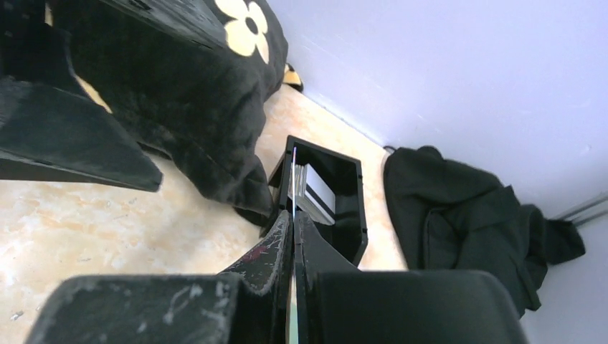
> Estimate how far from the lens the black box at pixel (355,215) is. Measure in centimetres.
42.0 centimetres.
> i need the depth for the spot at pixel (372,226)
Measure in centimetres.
51.5 centimetres.
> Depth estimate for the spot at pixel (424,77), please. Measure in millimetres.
570 millimetres.
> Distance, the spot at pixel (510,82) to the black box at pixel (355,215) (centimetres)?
36.4 centimetres.
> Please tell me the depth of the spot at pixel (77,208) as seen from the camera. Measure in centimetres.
34.5 centimetres.
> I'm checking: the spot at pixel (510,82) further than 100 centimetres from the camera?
No.
